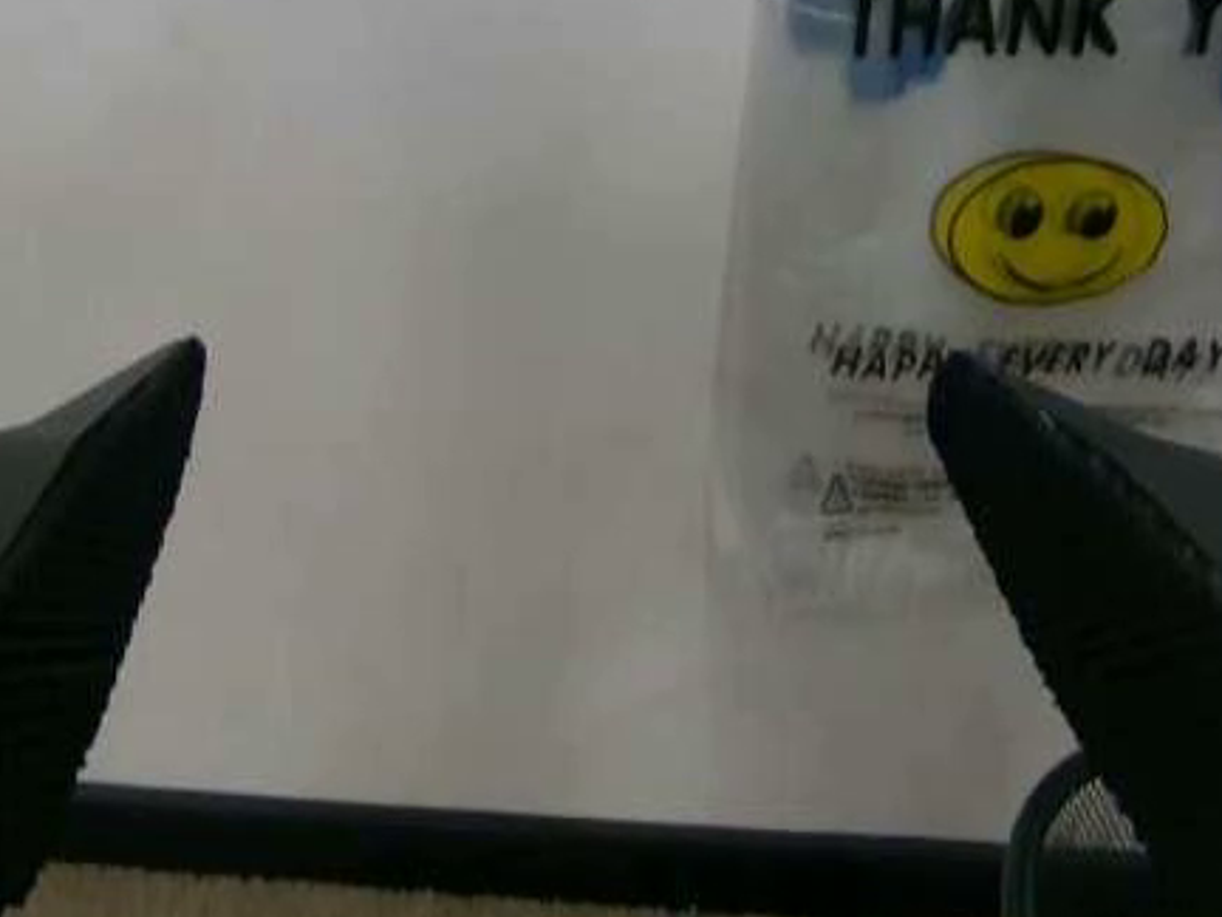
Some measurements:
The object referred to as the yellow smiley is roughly 11.8 cm long.
